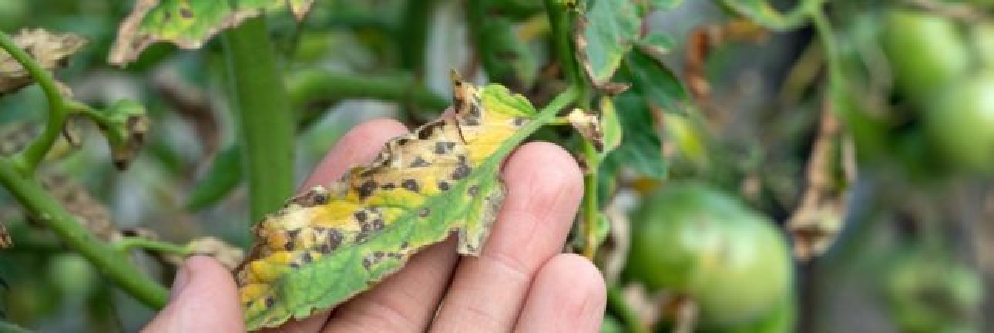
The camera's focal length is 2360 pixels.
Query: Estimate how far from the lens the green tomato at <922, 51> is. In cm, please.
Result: It's roughly 124.2 cm from the lens.
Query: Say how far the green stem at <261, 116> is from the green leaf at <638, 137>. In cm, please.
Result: It comes to 11.3 cm.
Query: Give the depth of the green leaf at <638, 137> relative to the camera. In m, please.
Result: Close to 0.692 m.
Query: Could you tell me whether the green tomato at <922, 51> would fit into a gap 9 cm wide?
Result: Yes
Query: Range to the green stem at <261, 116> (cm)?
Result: Maybe 70.5 cm.
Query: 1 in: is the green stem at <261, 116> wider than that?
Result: No
